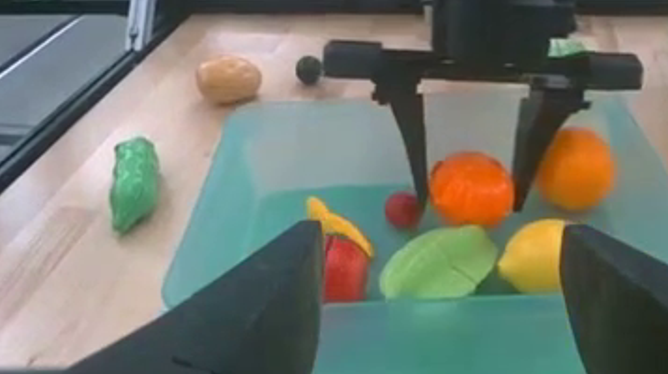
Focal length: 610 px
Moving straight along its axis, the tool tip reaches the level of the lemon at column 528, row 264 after 183 mm.
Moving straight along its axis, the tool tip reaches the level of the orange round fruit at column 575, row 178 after 246 mm.
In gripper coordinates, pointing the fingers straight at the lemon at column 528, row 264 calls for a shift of 65 mm right and 106 mm down.
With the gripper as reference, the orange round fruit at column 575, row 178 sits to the right.
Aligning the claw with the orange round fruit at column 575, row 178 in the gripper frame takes 106 mm right and 82 mm down.
